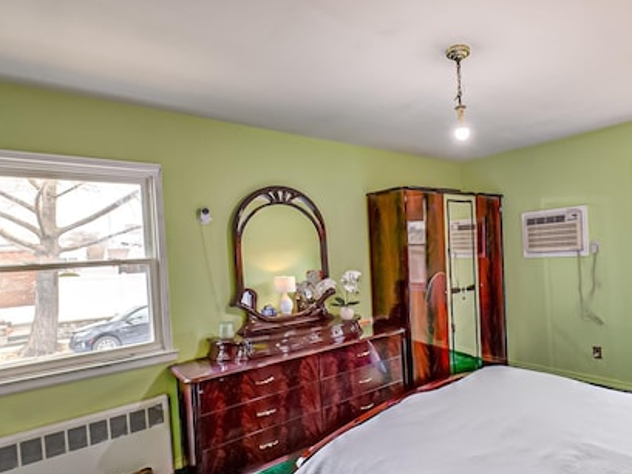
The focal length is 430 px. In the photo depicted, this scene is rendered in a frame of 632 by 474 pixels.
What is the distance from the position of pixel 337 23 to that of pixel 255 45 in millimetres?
449

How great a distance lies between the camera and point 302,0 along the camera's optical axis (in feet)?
5.62

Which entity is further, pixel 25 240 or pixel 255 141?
pixel 255 141

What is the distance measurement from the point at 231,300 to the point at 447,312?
2017 mm

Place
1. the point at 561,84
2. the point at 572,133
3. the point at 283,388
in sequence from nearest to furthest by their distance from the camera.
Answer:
1. the point at 561,84
2. the point at 283,388
3. the point at 572,133

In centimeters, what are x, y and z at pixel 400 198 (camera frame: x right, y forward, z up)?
(78, 375, 35)

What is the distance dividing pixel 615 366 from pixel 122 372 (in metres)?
3.90

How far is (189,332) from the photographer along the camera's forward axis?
3.18 m

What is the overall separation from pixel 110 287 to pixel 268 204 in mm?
1218

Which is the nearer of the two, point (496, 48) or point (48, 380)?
point (496, 48)

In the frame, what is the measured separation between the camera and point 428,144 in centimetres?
400

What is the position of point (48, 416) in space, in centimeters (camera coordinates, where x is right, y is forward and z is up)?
(-148, 273, -101)

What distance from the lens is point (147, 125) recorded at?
3071 millimetres

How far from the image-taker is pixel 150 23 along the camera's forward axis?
76.8 inches

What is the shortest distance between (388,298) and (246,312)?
4.34 feet

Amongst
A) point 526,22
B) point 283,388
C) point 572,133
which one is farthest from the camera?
point 572,133

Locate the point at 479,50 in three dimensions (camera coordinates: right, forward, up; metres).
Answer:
(0.84, 2.05, 0.96)

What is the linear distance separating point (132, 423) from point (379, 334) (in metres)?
1.85

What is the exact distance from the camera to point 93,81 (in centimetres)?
260

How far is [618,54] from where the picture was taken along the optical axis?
2.05 meters

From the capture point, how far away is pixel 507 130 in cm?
350

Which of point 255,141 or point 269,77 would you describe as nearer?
point 269,77

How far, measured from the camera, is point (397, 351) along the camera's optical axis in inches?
147
